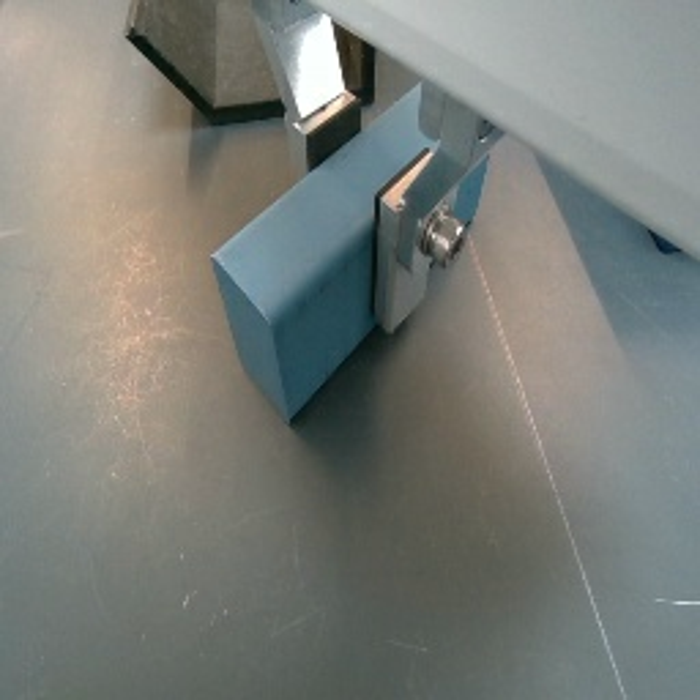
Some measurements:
How far is the spot at pixel [367, 255] from me, looking through this camera? Report lengths in centimeters.
13.3 centimeters

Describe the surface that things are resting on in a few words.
A smooth, scratched grey surface

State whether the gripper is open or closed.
The gripper is partly open, with its fingers on either side of a block.

What's the camera's distance to the bar at [307, 283]? Report lengths in centimeters.
11.9 centimeters

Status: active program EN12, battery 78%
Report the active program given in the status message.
The active program is EN12.

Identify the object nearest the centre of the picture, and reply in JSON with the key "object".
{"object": "blue rectangular block"}

